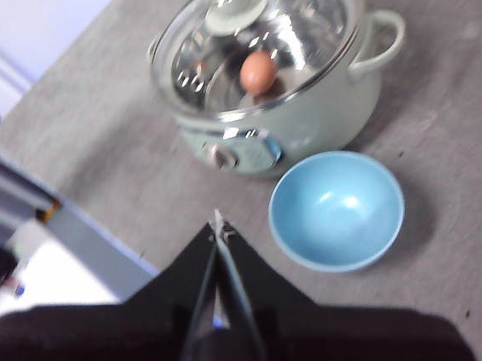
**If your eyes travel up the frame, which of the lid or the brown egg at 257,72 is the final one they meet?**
the lid

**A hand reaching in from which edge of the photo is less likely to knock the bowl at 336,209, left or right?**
left

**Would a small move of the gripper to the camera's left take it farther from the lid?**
yes

